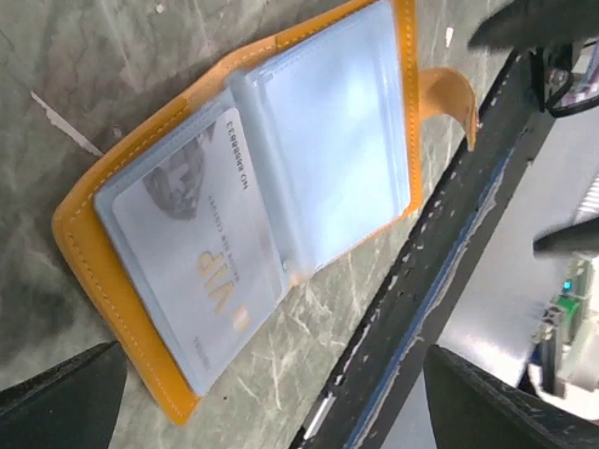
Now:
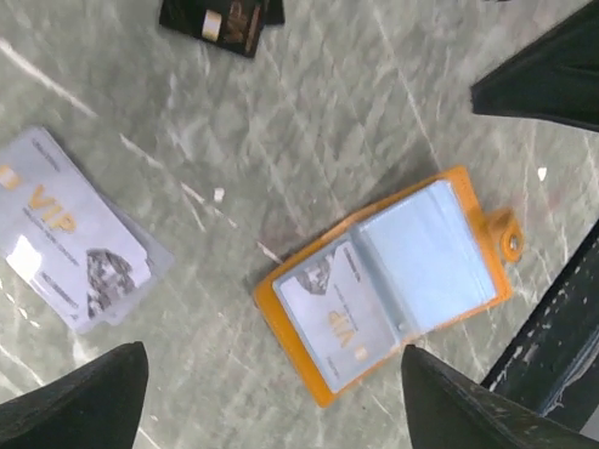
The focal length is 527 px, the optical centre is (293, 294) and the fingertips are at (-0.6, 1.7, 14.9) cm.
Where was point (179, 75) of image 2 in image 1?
out of view
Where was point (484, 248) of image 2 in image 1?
[411, 134]
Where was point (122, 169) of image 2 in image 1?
out of view
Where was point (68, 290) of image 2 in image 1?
out of view
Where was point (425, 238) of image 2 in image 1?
[349, 110]
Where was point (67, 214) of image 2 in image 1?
out of view
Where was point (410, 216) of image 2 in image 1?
[331, 65]
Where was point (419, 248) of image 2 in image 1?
[338, 127]
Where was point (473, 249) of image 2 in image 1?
[400, 135]
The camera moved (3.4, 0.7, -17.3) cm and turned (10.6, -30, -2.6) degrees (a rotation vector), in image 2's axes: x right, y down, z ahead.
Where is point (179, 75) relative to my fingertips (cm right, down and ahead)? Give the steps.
In image 1: out of view, so can't triangulate
Depth by eye ≈ 28.5 cm
Right of the camera = (x - centre x) × depth / focal length = (179 - 293) × 28.5 / 527 = -6.2 cm
Down from the camera = (y - centre y) × depth / focal length = (75 - 294) × 28.5 / 527 = -11.8 cm
From the fingertips = (right, down, depth) - fingertips = (-6.2, -11.8, 28.5) - (-0.6, 1.7, 14.9) = (-5.6, -13.5, 13.6) cm
Would the fingertips close on that exact spot? no
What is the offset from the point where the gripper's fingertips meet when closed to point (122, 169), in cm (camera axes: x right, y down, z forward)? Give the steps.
In image 1: out of view, so can't triangulate
Depth by eye ≈ 28.5 cm
Right of the camera ≈ -9.4 cm
Down from the camera ≈ -6.8 cm
From the fingertips = (right, down, depth) - fingertips = (-9.4, -6.8, 28.5) - (-0.6, 1.7, 14.9) = (-8.8, -8.5, 13.6) cm
Would the fingertips close on that exact spot? no
